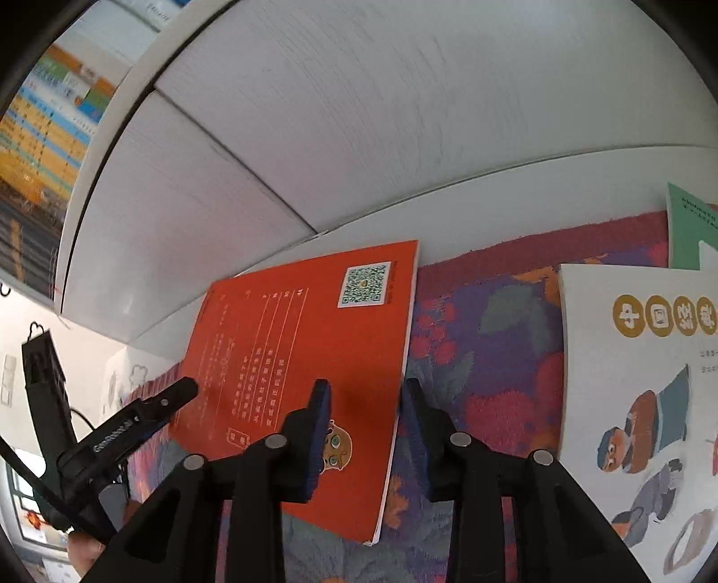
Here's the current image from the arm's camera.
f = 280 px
Query: Looking at this photo, would you say pixel <455, 137> is nearer to the camera than pixel <569, 438>? Write 1 for yes and 0 for no.
Result: 0
Query: Which object has the greater depth, pixel <441, 112> or pixel <583, 388>?
Result: pixel <441, 112>
Query: For this image, determine the depth of pixel <231, 224>. (Unit: cm) Just the number.
Result: 17.7
Query: Please verify whether the lens is less than 9 cm from pixel <334, 253>. Write 1 for yes and 0 for no.
Result: 0
Query: Tell me how far into the scene pixel <400, 298> sits, measured from the camera. (Unit: cm) Just the number.
Result: 15.2
